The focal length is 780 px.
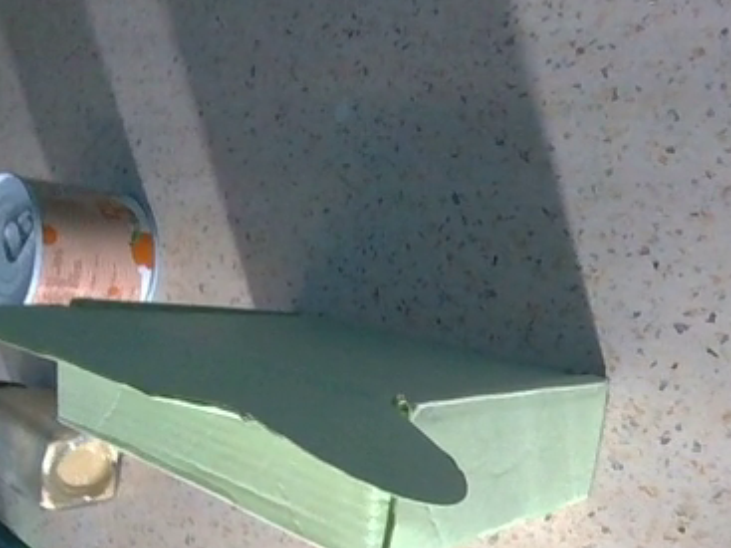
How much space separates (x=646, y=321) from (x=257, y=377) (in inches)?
4.89

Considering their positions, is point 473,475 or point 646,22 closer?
point 473,475

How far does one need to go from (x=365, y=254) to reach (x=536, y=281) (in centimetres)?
8.1

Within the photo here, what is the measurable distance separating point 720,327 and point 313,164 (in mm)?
187

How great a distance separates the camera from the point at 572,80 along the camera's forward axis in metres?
0.260

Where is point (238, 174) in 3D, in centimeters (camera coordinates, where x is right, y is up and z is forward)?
(-5.9, 4.6, 37.8)

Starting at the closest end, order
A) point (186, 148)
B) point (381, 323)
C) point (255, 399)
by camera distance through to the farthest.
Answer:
point (255, 399) → point (381, 323) → point (186, 148)

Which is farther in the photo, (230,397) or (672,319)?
(672,319)

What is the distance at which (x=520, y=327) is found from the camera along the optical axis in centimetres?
26.7

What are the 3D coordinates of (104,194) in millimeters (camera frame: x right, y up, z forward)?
(-133, 40, 420)

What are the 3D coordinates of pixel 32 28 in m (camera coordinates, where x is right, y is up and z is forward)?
(-0.208, 0.153, 0.527)

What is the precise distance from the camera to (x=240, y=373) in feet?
0.608

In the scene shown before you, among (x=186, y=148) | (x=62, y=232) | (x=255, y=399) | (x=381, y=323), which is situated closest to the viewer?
(x=255, y=399)

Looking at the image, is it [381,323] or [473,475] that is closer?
[473,475]

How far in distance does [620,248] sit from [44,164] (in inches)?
15.28

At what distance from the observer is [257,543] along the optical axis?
13.87 inches

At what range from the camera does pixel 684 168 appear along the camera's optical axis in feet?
0.760

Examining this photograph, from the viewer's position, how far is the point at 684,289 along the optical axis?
0.749ft

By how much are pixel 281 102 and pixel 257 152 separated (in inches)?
1.00

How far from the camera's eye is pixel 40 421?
1.382 feet

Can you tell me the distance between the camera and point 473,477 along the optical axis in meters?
0.193

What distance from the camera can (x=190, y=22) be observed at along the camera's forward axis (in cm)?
41.1

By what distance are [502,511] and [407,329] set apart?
0.107 m
